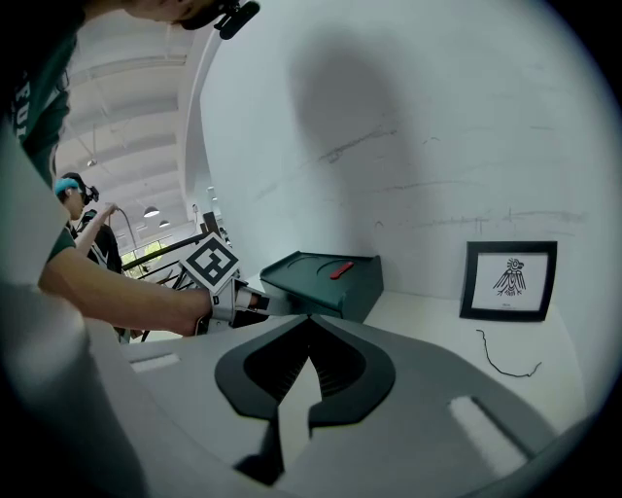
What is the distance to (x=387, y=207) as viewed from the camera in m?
0.224

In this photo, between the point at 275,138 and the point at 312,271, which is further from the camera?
the point at 275,138

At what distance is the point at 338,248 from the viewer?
32.5 centimetres

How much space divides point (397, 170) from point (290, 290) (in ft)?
0.881

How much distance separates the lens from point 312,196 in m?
0.326

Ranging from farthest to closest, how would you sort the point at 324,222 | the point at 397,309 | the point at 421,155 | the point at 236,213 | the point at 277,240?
the point at 236,213 → the point at 277,240 → the point at 324,222 → the point at 397,309 → the point at 421,155

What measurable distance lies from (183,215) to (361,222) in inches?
253.62

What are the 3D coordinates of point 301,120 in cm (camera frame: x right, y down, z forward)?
(-2.3, -27.5, 26.4)

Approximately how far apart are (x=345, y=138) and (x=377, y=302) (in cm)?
30.5

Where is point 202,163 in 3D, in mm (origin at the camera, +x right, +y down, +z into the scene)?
(-1713, -1283, 1810)

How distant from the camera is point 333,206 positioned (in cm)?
29.6

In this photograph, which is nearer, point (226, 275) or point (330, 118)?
point (226, 275)

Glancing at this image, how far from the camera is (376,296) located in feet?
0.824

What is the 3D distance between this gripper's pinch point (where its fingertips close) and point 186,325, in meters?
0.169

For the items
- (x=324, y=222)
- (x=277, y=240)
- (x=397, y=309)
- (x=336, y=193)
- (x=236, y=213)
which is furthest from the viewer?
(x=236, y=213)

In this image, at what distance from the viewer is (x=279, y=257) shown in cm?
52.5

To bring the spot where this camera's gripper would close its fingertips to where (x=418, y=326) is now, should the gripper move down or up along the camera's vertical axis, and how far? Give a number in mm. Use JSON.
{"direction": "down", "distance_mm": 70}

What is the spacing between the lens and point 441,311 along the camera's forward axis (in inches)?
7.05

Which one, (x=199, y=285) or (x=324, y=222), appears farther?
(x=324, y=222)

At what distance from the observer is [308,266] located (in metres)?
0.327

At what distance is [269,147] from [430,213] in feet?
1.357

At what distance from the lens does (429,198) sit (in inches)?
6.89

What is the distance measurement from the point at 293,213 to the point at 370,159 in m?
0.240

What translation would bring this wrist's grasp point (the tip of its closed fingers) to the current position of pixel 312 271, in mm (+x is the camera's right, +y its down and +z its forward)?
(8, 1, 194)

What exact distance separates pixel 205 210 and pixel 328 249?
4.270m

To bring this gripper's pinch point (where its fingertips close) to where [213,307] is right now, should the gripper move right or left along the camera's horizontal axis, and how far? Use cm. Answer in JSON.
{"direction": "left", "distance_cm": 11.6}

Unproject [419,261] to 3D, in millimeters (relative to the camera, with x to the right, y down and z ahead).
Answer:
(179, 26, 213)
